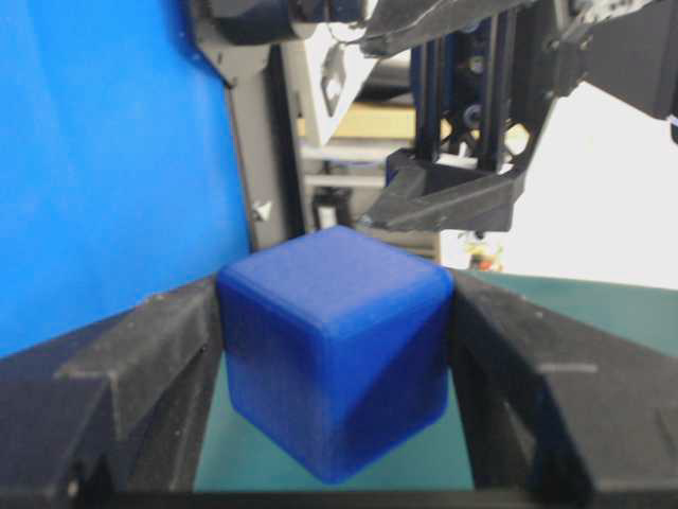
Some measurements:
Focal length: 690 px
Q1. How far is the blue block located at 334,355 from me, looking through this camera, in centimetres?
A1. around 12.6 centimetres

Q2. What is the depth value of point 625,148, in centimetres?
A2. around 264.7 centimetres

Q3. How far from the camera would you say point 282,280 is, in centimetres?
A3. around 14.0 centimetres

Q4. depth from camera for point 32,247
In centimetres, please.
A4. around 46.8 centimetres

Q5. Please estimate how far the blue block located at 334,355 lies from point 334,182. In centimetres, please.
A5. around 212.4 centimetres

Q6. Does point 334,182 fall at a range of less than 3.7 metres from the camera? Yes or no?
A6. yes

